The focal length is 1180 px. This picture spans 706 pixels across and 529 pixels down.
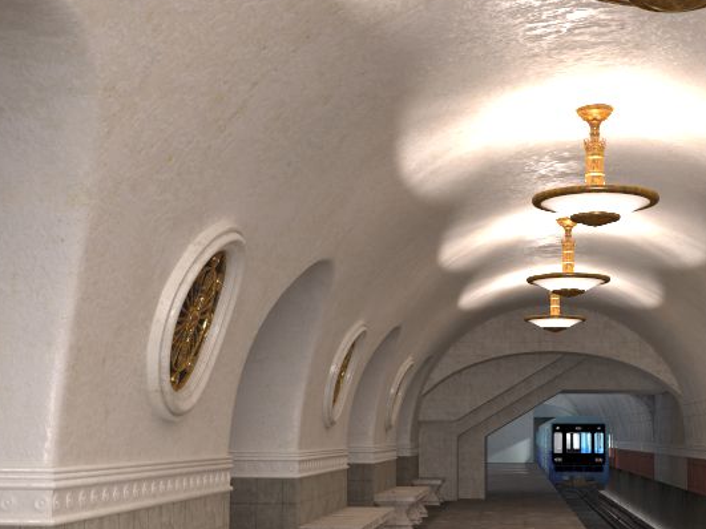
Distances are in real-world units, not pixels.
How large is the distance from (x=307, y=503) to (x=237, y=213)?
5.34 metres

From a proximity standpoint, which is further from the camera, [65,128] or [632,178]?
[632,178]

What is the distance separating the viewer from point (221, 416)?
327 inches

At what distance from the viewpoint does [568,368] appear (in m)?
24.9

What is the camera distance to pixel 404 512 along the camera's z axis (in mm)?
17040

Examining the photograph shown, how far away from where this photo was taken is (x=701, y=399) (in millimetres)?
20918

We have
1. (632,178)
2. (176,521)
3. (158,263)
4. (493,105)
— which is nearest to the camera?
(158,263)

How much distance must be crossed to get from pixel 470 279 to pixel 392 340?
1540 mm

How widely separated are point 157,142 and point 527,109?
14.6 ft

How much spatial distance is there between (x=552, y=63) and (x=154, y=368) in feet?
11.8

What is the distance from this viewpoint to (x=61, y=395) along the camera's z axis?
5427 mm

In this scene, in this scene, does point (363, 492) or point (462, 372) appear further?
point (462, 372)

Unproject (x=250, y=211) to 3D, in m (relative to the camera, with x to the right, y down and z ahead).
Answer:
(-0.62, -0.32, 7.34)

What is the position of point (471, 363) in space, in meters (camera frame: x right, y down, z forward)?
(2.39, 2.00, 23.61)

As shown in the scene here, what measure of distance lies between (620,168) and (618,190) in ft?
8.74

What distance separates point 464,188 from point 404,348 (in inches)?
264

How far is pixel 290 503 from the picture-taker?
11.2m

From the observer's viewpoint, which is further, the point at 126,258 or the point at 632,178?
the point at 632,178

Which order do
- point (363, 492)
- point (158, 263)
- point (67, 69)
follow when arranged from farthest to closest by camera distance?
point (363, 492) > point (158, 263) > point (67, 69)

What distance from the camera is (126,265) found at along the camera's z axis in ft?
19.2

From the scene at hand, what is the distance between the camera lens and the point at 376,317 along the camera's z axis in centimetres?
1376

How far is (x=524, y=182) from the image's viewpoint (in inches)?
470

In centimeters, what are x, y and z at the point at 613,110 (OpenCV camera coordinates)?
(211, -124, 952)
